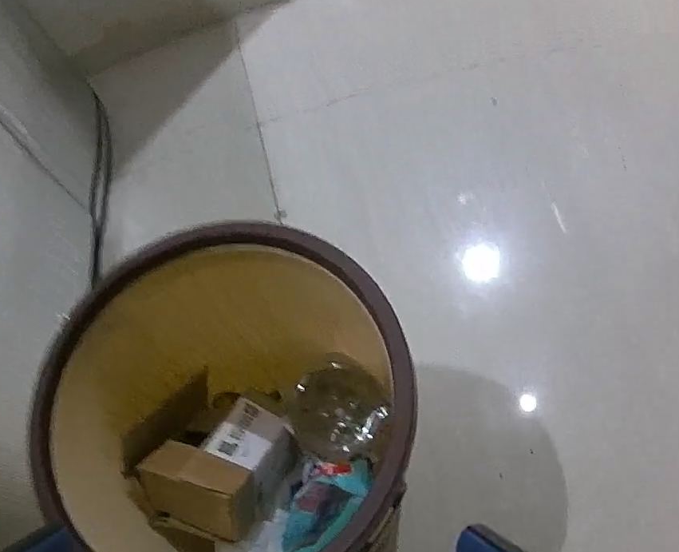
Q1. Estimate the distance between the camera and the pale tiled floor at pixel x=577, y=149. Reply in plain English.
A1. Measured from the camera, the pale tiled floor at pixel x=577, y=149 is 0.692 m away.

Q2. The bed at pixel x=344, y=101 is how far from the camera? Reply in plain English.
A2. No bed in view, so I can't say.

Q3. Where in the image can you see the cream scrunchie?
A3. I can't answer that: there isn't a cream scrunchie in the photo.

Q4. I want to know how far the point at x=542, y=205 is from the camera. Reply in plain English.
A4. Seen from the camera, the point at x=542, y=205 lies at a depth of 0.658 m.

